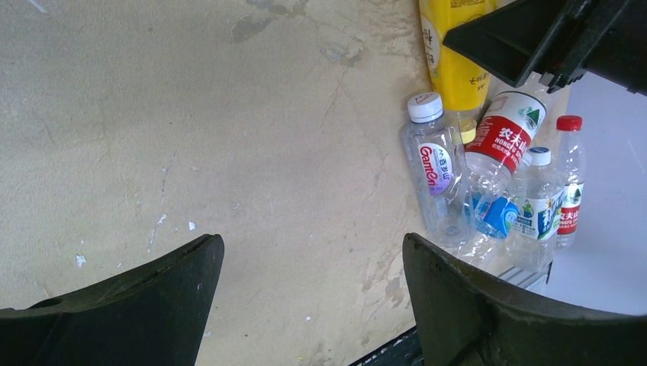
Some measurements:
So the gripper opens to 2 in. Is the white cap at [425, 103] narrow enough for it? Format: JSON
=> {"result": true}
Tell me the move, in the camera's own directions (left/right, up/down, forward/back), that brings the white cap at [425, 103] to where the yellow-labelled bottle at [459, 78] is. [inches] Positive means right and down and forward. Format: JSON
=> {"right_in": 1.3, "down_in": -0.9, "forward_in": 0.0}
